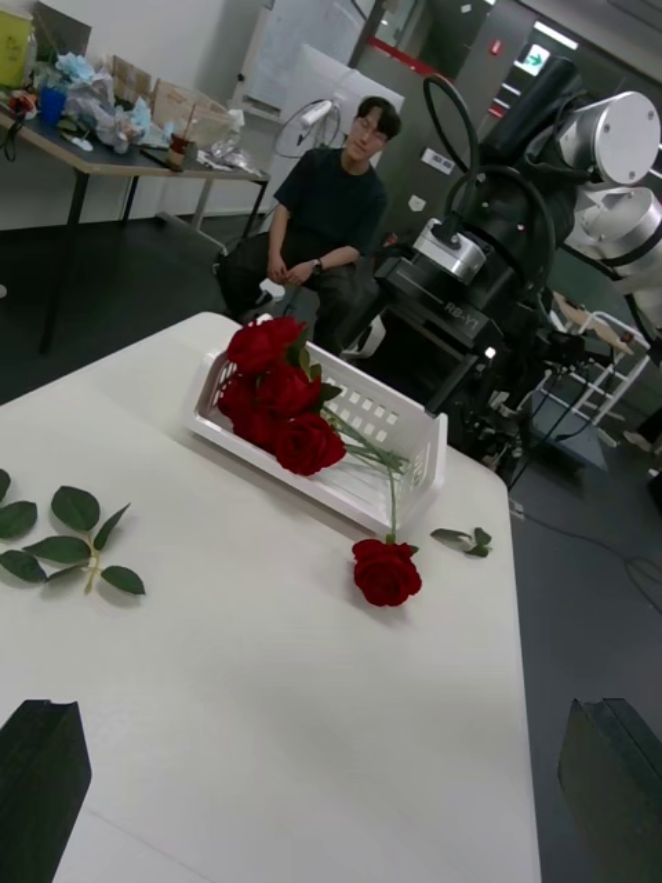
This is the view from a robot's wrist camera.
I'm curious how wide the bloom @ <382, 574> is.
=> Approximately 2.9 inches
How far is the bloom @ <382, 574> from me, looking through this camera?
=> Approximately 25.2 inches
